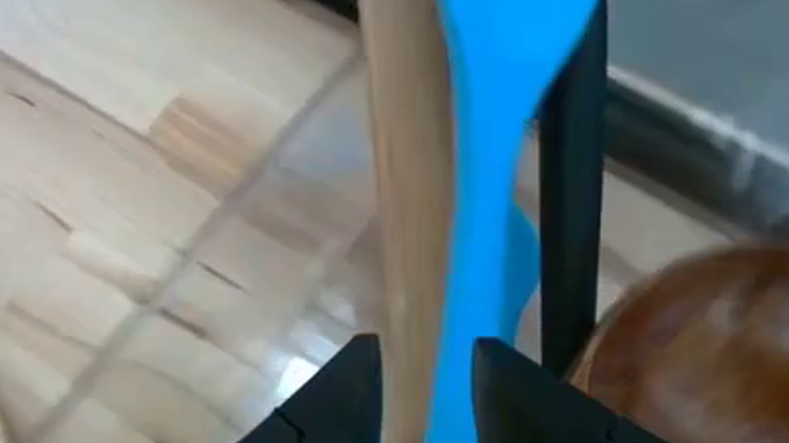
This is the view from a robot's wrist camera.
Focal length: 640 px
I'm aiming for the wooden spoon located at [756, 358]: left or right from here? Right.
Report the distance the wooden spoon located at [756, 358] lies ahead of the fingertips along the gripper's heading. Answer in meters. 0.032 m.
